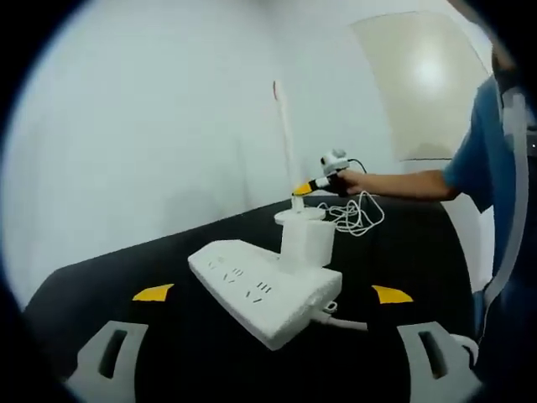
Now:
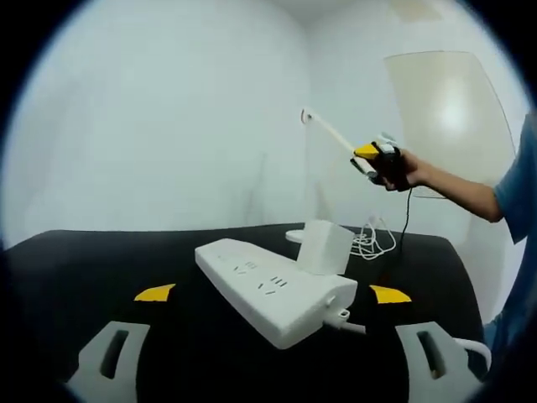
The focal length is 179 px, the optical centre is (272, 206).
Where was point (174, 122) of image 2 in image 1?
[144, 130]
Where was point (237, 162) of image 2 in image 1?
[214, 153]
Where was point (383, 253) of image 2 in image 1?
[373, 226]
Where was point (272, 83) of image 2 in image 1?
[236, 65]
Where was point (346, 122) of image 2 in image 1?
[319, 91]
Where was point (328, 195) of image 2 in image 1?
[312, 166]
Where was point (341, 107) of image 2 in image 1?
[312, 77]
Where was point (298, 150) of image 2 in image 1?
[274, 127]
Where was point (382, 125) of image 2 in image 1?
[356, 90]
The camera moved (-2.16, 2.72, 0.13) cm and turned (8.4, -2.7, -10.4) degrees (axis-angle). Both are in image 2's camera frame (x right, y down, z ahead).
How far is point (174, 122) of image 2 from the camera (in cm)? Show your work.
Match in image 1: (144, 130)
Lens distortion: too large to triangulate
Depth by eye ≈ 47.5 cm
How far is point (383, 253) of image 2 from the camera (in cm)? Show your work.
Match in image 1: (373, 226)
Lens distortion: too large to triangulate
Depth by eye ≈ 32.1 cm
